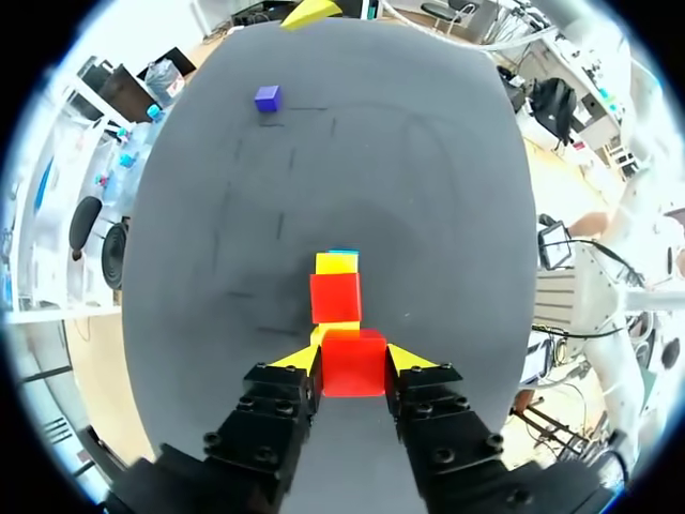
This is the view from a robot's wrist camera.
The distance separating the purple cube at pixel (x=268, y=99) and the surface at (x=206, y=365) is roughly 374 mm.
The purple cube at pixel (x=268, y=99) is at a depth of 236 mm.
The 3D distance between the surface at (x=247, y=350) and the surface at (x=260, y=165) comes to 235 mm.
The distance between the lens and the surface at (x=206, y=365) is 232 mm.
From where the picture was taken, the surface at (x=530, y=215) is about 277 mm away.
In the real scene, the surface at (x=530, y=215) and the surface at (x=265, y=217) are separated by 394 mm, point to point.
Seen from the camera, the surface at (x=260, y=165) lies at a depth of 258 mm.
